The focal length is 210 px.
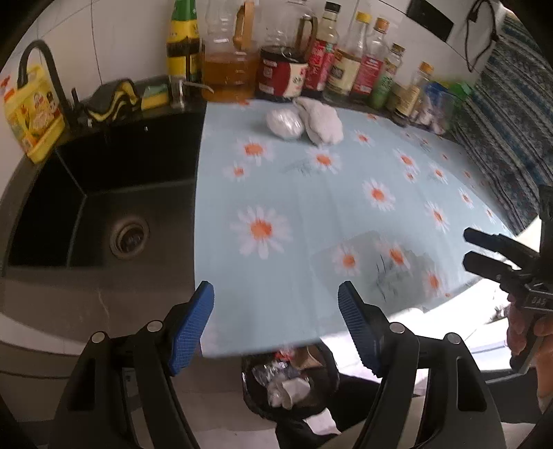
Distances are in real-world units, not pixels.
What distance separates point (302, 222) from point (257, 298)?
0.335ft

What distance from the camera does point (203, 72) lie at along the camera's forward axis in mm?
306

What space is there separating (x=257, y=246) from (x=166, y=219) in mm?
316

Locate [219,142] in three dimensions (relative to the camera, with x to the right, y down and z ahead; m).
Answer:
(-0.088, -0.135, 0.295)

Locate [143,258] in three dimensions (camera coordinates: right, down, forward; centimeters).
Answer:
(-28.5, 5.7, 38.6)

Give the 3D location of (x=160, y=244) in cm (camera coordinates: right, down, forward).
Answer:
(-25.0, 2.8, 40.9)

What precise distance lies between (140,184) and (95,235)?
0.175 metres

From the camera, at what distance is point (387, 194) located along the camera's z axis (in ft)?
0.976

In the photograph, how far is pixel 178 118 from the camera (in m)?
0.339

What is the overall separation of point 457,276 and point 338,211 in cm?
23.2

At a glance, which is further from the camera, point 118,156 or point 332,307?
point 118,156

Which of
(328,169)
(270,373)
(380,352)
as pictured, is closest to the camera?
(380,352)

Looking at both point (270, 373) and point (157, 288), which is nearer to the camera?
point (157, 288)

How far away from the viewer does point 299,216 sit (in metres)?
0.249

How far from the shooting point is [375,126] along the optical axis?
0.408 meters

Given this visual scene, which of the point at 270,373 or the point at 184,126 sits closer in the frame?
the point at 184,126

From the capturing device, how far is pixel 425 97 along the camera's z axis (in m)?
0.429

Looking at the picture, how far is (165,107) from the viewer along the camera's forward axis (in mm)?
336

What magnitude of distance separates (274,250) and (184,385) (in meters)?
0.865

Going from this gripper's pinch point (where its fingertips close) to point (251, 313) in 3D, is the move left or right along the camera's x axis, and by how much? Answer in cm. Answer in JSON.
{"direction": "left", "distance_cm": 2.4}

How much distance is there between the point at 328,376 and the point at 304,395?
85 millimetres

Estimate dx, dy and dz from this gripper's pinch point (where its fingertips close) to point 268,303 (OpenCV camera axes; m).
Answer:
(-0.009, 0.034, 0.064)

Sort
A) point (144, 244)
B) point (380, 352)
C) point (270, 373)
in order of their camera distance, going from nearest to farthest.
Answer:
point (380, 352)
point (144, 244)
point (270, 373)

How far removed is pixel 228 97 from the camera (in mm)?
349

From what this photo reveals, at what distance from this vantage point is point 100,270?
176mm

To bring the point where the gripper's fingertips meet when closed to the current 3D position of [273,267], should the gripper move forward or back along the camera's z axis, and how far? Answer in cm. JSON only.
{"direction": "forward", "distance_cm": 8.3}

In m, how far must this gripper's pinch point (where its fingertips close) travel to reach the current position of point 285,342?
0.084
